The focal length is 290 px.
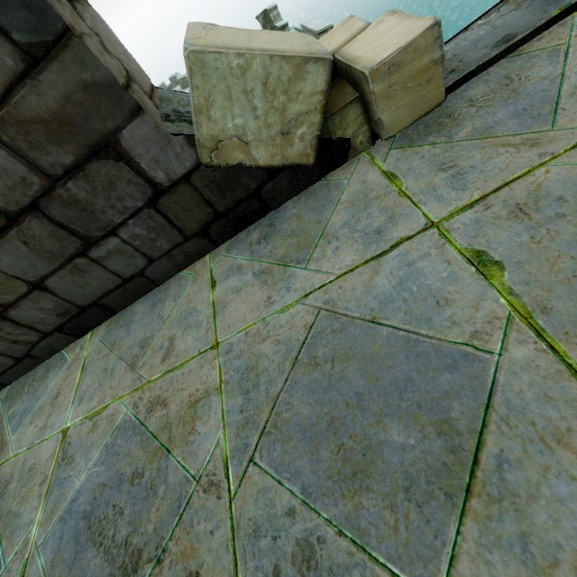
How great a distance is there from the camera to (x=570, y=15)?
1485 mm

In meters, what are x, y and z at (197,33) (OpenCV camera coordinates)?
(-0.43, -1.20, 1.36)

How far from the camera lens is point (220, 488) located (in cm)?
113

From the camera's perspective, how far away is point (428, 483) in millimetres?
836

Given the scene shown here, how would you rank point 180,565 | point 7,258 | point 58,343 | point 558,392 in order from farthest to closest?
point 58,343
point 7,258
point 180,565
point 558,392

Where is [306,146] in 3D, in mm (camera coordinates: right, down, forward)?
(102, -782, 1588)

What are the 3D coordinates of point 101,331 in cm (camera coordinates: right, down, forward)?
(-144, 33, 222)

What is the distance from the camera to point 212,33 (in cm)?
139

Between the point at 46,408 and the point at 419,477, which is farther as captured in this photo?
the point at 46,408

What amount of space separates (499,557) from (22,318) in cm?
281

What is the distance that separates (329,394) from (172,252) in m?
1.43

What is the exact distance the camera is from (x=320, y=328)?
128cm

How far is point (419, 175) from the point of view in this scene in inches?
56.7

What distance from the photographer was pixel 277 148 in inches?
61.9

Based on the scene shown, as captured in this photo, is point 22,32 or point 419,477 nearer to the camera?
point 419,477

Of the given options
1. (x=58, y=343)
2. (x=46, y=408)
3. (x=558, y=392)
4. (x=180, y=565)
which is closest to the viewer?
(x=558, y=392)

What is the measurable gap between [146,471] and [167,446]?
0.14 m

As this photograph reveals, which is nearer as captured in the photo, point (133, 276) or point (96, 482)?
point (96, 482)

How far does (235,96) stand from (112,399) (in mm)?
1818

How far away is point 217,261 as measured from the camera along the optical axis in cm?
193

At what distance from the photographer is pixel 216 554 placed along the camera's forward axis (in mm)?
1021

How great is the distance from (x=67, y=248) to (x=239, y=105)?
1.32 m

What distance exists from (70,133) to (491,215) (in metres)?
1.89
